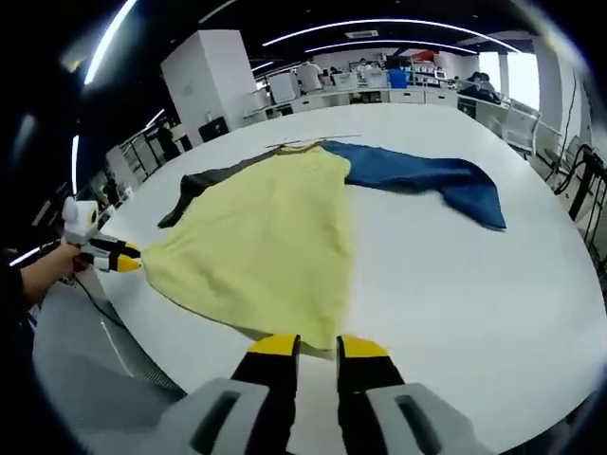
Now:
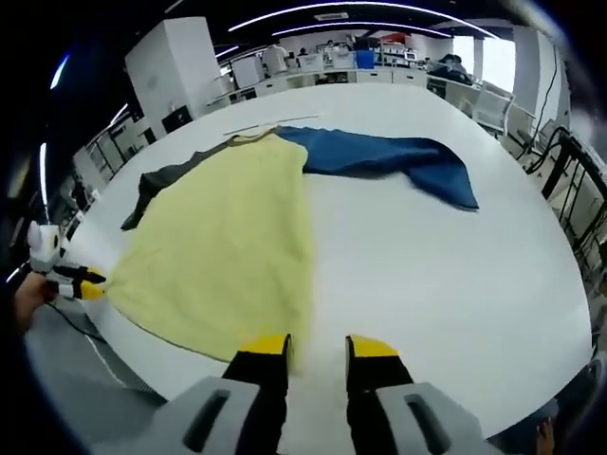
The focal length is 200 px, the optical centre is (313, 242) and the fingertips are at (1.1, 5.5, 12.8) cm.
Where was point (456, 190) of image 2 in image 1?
[485, 210]
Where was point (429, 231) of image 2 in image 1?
[460, 247]
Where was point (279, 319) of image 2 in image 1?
[317, 309]
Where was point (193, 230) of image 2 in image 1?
[239, 228]
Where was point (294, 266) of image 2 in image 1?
[334, 266]
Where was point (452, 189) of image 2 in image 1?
[482, 208]
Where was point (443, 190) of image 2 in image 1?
[473, 209]
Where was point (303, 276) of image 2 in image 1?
[343, 275]
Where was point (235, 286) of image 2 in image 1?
[278, 279]
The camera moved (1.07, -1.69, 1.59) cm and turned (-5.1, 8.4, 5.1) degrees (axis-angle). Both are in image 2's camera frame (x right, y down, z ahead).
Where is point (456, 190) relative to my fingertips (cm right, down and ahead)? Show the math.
Same point in image 1: (485, 210)
Lens distortion: too large to triangulate
Depth ≈ 18.7 cm
Right of the camera ≈ 16.9 cm
Down from the camera ≈ -6.2 cm
Offset = (right, down, depth) - fingertips = (16.9, -6.2, 18.7) - (1.1, 5.5, 12.8) = (15.8, -11.7, 5.9) cm
Between the fingers? no
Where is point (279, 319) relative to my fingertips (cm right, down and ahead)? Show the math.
Same point in image 1: (317, 309)
Lens distortion: too large to triangulate
Depth ≈ 14.2 cm
Right of the camera ≈ -2.6 cm
Down from the camera ≈ 5.8 cm
Offset = (right, down, depth) - fingertips = (-2.6, 5.8, 14.2) - (1.1, 5.5, 12.8) = (-3.7, 0.3, 1.4) cm
Between the fingers? maybe
